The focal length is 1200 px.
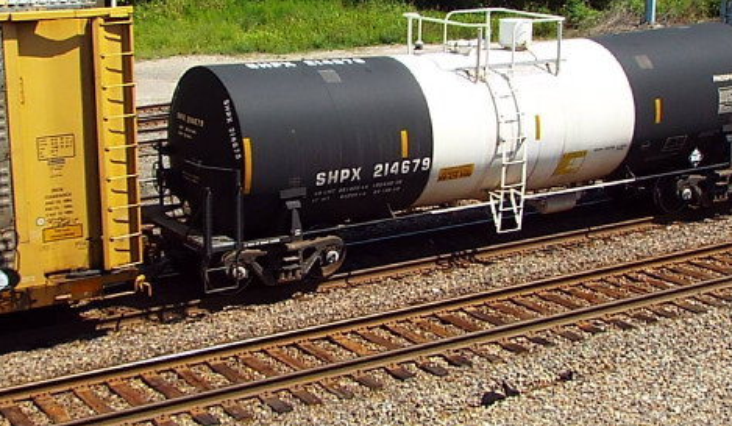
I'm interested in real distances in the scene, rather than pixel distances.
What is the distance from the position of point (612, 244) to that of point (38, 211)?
8.80 meters

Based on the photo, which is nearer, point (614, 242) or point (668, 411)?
point (668, 411)

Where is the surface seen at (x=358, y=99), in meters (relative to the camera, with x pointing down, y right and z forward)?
(-1.41, -0.10, 14.78)

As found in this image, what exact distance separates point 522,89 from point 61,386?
741cm

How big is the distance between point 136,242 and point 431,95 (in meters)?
4.42

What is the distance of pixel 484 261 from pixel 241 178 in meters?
4.31

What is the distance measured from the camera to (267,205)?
14341 millimetres

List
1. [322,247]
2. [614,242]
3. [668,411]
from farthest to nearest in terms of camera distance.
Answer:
[614,242]
[322,247]
[668,411]

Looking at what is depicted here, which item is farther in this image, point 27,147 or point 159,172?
point 159,172

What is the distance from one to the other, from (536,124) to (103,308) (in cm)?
616

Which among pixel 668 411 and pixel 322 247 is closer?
pixel 668 411

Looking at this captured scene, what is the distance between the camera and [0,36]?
1180 cm

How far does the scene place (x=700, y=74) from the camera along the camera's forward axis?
17.8 meters

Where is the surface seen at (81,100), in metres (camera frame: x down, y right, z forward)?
(-1.18, -2.99, 12.48)

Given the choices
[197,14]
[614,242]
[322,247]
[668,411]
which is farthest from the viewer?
[197,14]

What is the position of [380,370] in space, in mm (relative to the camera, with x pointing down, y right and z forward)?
(1684, 147, 12777)

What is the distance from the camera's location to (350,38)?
121ft

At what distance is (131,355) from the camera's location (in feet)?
42.7

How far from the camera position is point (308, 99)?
14.5 m

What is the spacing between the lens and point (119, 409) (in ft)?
37.7

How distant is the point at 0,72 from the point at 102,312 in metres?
3.54

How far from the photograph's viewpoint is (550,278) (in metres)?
15.8

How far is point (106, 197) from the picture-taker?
12756mm
